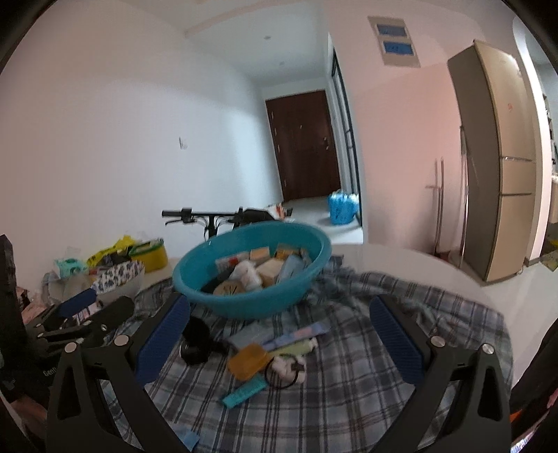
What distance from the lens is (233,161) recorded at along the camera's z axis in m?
2.23

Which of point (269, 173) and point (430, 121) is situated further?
point (269, 173)

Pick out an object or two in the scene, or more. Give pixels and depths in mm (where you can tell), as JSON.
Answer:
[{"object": "orange case", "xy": [248, 360], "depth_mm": 263}, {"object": "teal tube", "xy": [243, 393], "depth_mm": 226}, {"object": "hair tie", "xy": [284, 375]}]

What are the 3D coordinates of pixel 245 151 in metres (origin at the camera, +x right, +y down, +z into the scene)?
(-0.418, -1.051, 2.600)

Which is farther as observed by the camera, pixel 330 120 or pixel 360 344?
pixel 330 120

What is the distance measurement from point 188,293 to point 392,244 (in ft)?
5.47

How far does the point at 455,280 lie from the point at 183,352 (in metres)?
0.55

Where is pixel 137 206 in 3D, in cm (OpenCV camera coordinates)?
(-76.8, -14.4, 98.4)

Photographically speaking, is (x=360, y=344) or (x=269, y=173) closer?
(x=360, y=344)

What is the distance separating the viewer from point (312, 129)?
12.299ft

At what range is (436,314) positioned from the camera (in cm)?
26.3

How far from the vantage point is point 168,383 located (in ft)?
0.82

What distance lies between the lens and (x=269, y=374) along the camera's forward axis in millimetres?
259

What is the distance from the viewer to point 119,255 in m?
0.68

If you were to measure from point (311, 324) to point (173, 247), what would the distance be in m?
1.19

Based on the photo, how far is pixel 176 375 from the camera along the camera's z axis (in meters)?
0.27

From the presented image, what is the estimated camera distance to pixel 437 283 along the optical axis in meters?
0.36

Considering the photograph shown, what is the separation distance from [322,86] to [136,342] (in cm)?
443.1
